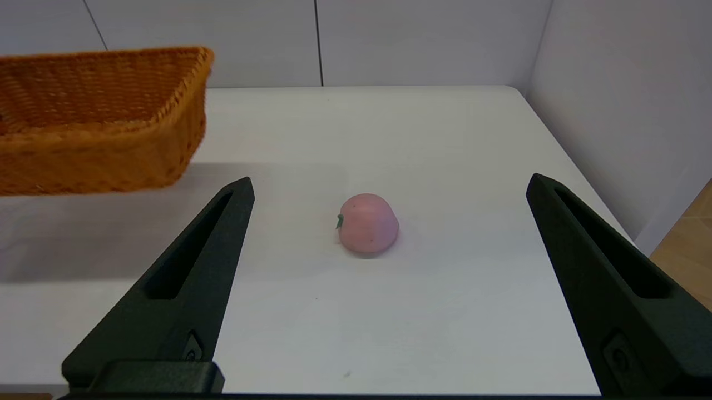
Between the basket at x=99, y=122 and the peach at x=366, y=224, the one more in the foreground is the peach.
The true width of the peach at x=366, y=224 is 61 millimeters.
